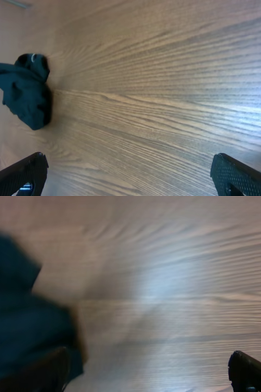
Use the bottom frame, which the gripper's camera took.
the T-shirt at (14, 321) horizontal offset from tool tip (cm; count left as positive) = +19.9
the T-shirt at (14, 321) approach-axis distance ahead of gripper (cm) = 14.1
